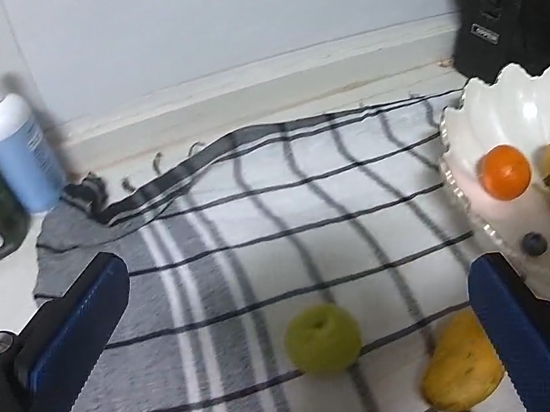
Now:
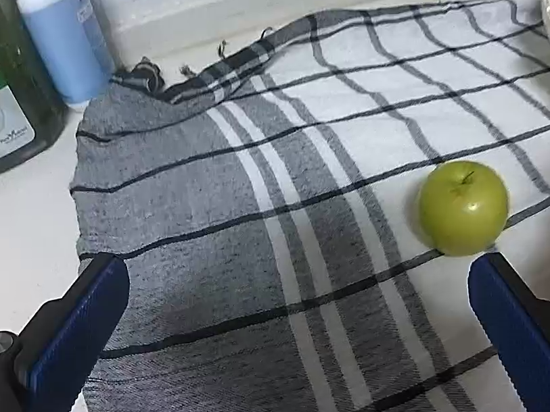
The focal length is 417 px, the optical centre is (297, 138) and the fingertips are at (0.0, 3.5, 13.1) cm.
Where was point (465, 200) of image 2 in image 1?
[316, 343]
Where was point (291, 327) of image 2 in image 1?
out of view
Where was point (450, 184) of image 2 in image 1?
[306, 327]
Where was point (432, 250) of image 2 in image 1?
[299, 370]
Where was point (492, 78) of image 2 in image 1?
[391, 195]
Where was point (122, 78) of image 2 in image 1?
[70, 196]
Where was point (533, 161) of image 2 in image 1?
[410, 285]
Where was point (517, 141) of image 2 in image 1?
[399, 265]
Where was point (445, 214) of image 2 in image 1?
[300, 352]
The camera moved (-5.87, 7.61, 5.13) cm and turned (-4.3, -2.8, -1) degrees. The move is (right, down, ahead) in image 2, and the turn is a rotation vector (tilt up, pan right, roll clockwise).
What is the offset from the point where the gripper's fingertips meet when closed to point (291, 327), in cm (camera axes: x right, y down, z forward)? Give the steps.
Same point in image 1: out of view, so can't triangulate
Estimated depth ≈ 18.9 cm
Right of the camera ≈ -0.3 cm
Down from the camera ≈ 9.3 cm
Offset = (right, down, depth) - fingertips = (-0.3, 9.3, 18.9) - (0.0, 3.5, 13.1) = (-0.3, 5.8, 5.8) cm
Between the fingers? no
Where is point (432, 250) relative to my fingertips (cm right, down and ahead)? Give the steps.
Same point in image 1: (299, 370)
Lens distortion: significant, but it mostly cancels in the depth
Corrected for the turn = (299, 370) rotated by (4.3, 2.8, 1) degrees = (315, 331)
Shift in x = 315 - 432 = -117 px
Pixels from centre = 315 - 297 = 18 px
Depth = (focal length * move right - pixels from centre * move ahead) / shift = (417 * (-5.87) - 18 * 5.13) / (-117) = (-2447.79 - 92.34) / (-117) = -2540.13 / (-117) = 21.7 cm
Right of the camera ≈ 7.5 cm
Down from the camera ≈ 6.2 cm
Offset = (right, down, depth) - fingertips = (7.5, 6.2, 21.7) - (0.0, 3.5, 13.1) = (7.5, 2.7, 8.6) cm
Between the fingers? no
